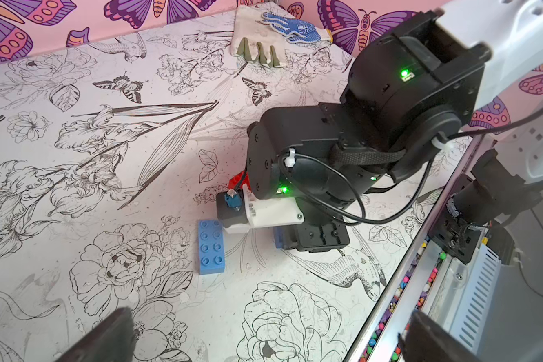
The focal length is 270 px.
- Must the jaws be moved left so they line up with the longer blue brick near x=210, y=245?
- Yes
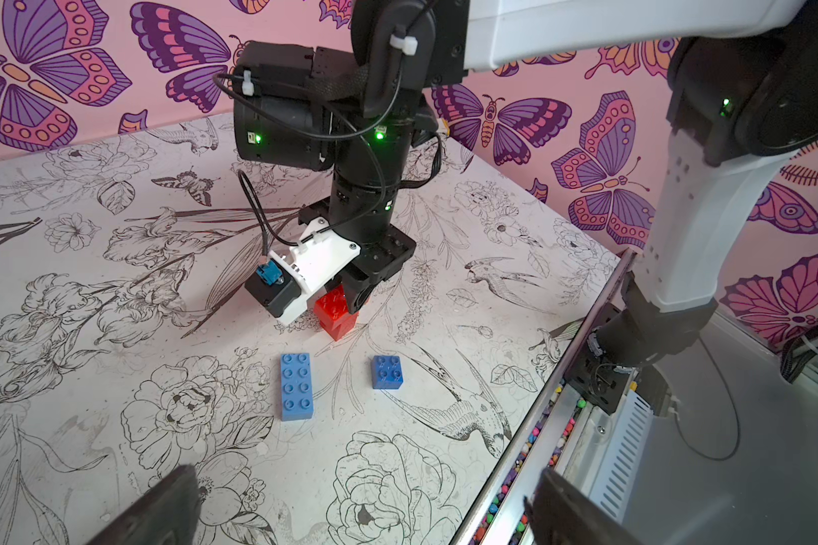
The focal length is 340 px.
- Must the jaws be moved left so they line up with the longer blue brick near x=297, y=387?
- Yes
